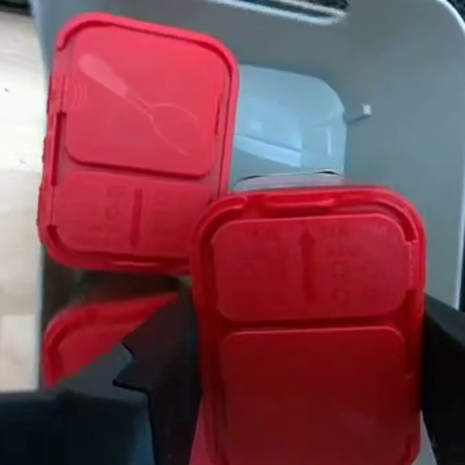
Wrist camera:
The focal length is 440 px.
the red cube-shaped tin near <145, 78> measured width ... 4.5 cm
the red cube-shaped tin near <145, 78> range from camera ... 11.1 cm
